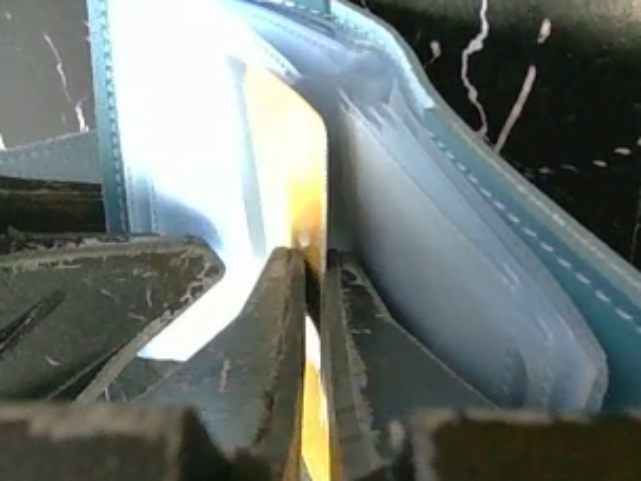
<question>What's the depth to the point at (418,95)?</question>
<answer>4.8 inches</answer>
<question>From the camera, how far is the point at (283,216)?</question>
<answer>5.7 inches</answer>
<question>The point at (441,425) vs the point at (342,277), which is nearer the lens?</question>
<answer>The point at (441,425)</answer>
